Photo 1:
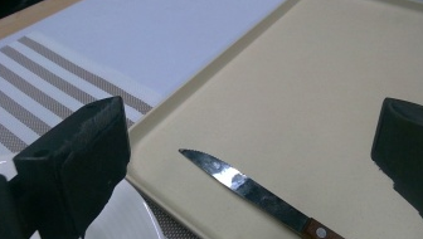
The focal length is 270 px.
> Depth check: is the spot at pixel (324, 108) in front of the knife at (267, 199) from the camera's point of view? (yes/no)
No
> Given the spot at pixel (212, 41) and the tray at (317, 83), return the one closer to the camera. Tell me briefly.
I'd say the tray at (317, 83).
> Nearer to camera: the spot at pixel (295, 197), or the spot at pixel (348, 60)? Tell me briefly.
Should be the spot at pixel (295, 197).
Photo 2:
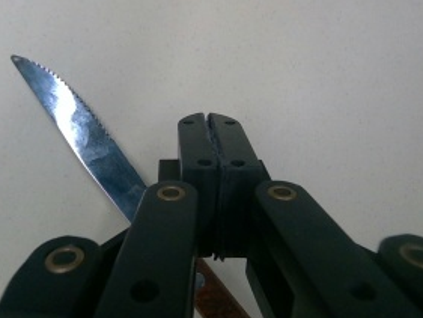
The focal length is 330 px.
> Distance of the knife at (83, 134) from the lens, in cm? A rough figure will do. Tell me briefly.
Approximately 13 cm.
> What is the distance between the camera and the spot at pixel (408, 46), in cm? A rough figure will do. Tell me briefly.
16 cm.
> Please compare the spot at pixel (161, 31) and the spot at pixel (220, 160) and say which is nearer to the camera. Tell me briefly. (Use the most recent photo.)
The spot at pixel (220, 160) is in front.
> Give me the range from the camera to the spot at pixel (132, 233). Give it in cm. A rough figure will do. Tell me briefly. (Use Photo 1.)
I'd estimate 15 cm.
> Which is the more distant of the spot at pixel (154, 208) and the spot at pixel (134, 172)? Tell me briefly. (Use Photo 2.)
The spot at pixel (134, 172), it's more distant.
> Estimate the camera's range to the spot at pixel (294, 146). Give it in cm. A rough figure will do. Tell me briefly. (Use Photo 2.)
About 14 cm from the camera.
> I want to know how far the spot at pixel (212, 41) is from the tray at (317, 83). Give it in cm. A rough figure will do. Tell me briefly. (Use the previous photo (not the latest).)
I'd say 13 cm.
